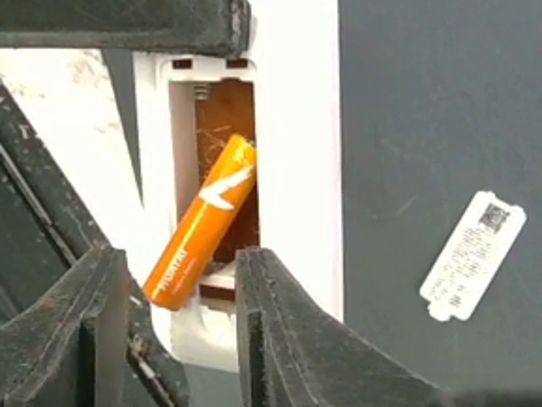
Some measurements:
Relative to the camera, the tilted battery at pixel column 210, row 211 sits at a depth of 16.7 centimetres.
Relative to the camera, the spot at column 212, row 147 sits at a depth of 17.4 centimetres.
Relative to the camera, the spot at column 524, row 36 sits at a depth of 34.6 centimetres.
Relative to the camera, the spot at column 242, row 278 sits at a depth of 12.2 centimetres.
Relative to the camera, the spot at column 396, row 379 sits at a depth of 8.2 centimetres.
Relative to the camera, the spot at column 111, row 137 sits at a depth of 43.9 centimetres.
